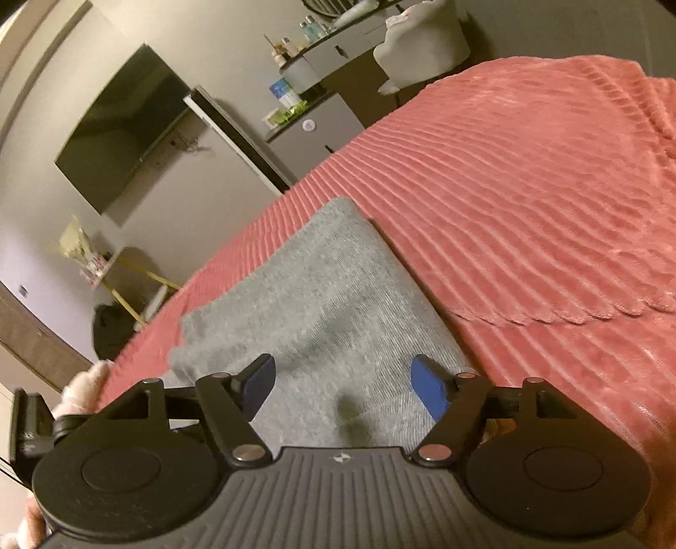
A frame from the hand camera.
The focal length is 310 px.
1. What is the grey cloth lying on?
The grey cloth is lying on a reddish, ribbed bedspread.
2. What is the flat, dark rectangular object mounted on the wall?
A TV
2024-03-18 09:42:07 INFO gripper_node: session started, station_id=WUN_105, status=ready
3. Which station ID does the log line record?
WUN_105
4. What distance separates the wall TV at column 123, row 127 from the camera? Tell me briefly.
Depth: 1316 mm.
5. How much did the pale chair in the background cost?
The photo can't tell us what the chair cost.
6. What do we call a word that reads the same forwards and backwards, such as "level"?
A word that reads the same both ways is called a palindrome.
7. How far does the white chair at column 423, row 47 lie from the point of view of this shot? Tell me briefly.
Close to 946 mm.
